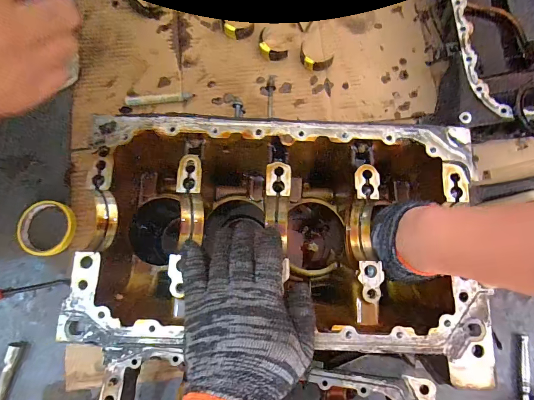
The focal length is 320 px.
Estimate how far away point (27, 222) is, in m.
0.520
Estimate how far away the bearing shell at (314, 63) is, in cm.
60.0
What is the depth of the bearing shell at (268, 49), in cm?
60.6
